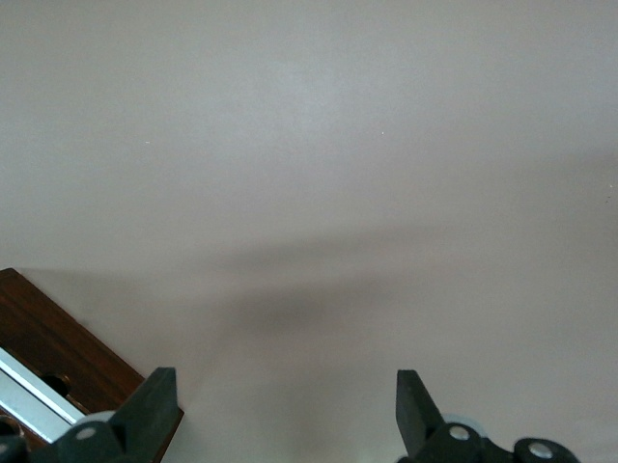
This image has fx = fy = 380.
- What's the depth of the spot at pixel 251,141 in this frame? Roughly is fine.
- 53 centimetres
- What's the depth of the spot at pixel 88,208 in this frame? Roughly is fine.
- 55 centimetres
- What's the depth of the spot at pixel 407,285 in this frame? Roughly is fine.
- 59 centimetres
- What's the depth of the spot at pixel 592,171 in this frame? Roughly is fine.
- 55 centimetres
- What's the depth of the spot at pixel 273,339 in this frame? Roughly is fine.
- 61 centimetres
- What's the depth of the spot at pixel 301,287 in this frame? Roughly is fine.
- 59 centimetres
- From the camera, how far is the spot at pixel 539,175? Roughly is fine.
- 55 centimetres
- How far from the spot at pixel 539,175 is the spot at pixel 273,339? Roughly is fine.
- 48 centimetres
